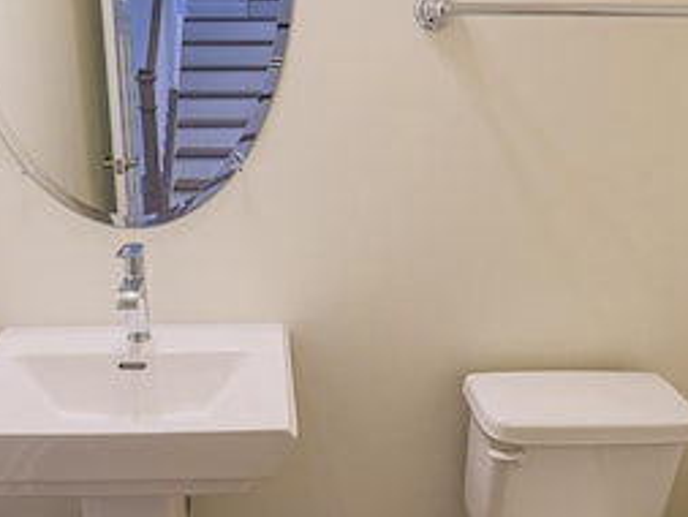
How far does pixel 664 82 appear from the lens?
1482 mm

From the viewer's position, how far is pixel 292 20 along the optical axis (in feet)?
4.53

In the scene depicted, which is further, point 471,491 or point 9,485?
point 471,491

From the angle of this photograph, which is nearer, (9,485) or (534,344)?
(9,485)

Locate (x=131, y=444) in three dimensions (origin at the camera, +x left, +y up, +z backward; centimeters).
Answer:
(31, -27, -110)

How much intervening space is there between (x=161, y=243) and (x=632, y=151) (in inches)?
34.9

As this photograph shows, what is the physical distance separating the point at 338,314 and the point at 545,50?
1.97 feet

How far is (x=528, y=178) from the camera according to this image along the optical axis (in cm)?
150

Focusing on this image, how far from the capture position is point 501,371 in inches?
63.1

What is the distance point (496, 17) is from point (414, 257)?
0.44m

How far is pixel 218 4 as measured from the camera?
54.7 inches

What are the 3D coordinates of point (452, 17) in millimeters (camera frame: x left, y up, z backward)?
(-182, 408, -1408)

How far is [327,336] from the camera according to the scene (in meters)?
1.55

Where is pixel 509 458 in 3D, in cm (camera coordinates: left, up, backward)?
(-29, -36, -142)

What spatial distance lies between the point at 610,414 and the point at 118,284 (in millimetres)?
934

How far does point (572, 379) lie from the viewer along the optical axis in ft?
5.07

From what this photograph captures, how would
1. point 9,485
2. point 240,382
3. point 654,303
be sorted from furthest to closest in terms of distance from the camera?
point 654,303 > point 240,382 > point 9,485

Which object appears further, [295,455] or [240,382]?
[295,455]

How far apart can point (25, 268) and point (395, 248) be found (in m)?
0.70

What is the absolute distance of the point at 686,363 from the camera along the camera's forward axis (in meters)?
1.65

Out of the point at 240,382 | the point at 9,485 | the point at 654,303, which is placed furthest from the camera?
the point at 654,303

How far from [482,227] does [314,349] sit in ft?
1.31

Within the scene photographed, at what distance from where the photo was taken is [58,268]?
57.4 inches
